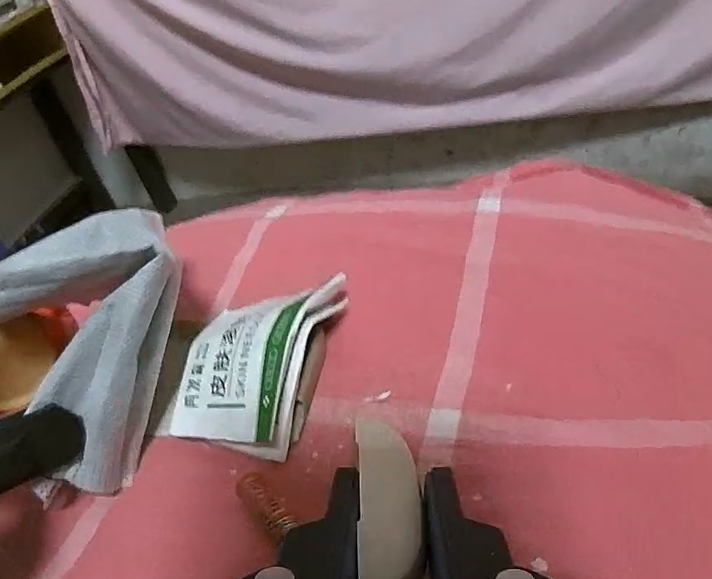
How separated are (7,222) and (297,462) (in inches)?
58.06

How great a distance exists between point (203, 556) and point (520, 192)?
0.615ft

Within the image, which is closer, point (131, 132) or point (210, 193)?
point (131, 132)

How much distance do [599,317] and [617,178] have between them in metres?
0.100

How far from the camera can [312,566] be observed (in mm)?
77

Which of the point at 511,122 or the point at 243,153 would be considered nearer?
the point at 511,122

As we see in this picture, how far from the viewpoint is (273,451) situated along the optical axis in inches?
5.77

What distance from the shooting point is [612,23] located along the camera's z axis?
2.281 ft

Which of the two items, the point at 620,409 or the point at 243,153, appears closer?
the point at 620,409

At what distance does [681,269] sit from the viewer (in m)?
0.165

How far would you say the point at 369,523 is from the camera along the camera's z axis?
9.5cm

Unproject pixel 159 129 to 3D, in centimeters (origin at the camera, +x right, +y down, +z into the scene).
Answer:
(-46.7, -38.9, 111.3)

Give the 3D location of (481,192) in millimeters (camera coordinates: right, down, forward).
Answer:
(55, -44, 221)

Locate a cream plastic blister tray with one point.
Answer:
[385, 503]

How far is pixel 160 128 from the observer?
1111 millimetres

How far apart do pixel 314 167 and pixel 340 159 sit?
7.3cm

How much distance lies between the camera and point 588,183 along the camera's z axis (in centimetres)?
21.4

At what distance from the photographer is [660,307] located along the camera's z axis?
0.505 ft
